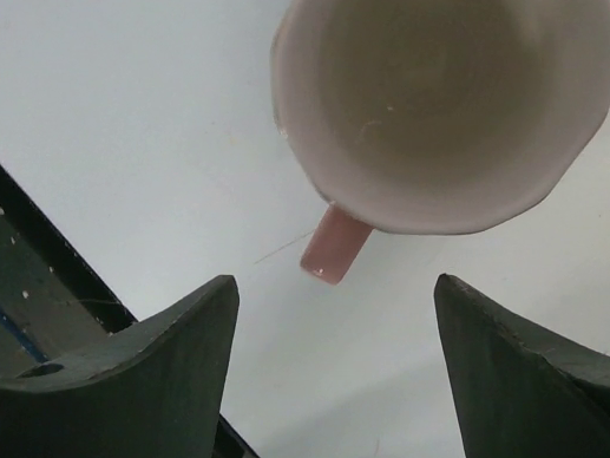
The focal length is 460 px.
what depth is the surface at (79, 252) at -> about 29.5 centimeters
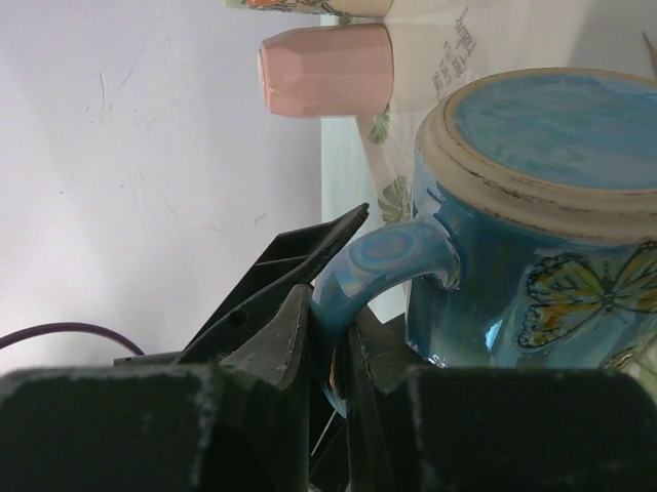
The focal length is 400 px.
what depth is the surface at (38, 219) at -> about 67.9 centimeters
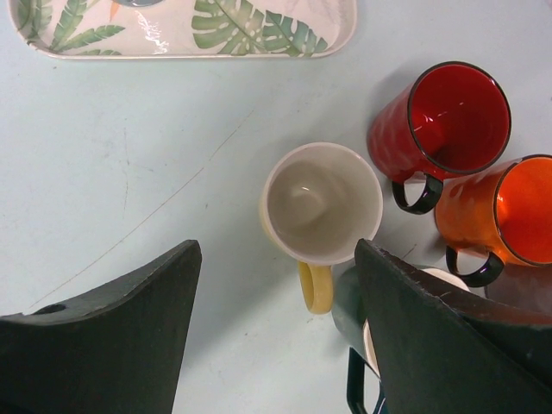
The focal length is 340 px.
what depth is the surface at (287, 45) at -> about 32.5 centimeters
